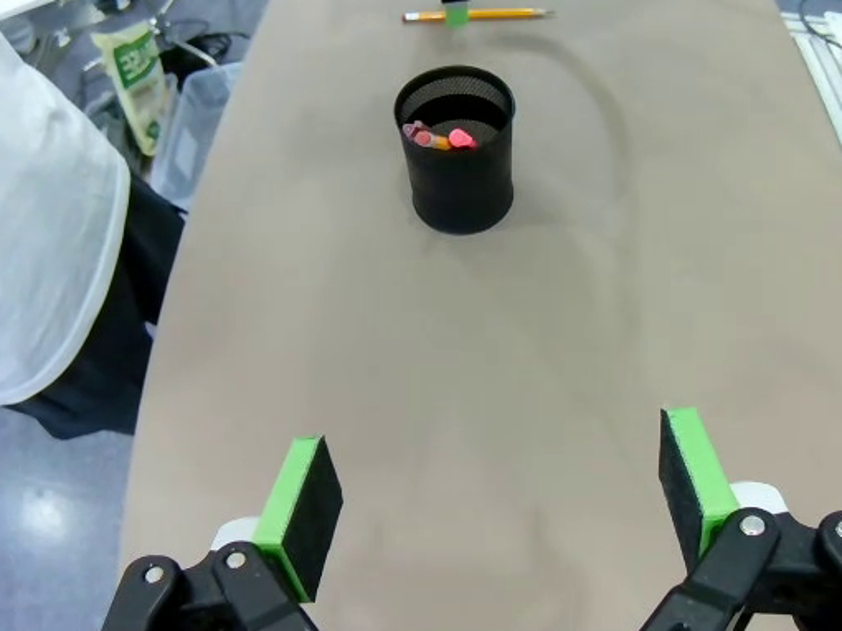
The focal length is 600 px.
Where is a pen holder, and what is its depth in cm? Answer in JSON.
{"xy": [461, 185], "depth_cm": 40.9}
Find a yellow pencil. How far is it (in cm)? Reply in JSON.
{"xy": [520, 15], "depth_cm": 58.7}
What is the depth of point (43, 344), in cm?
50.8
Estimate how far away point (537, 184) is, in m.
0.48
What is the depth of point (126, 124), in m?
1.60
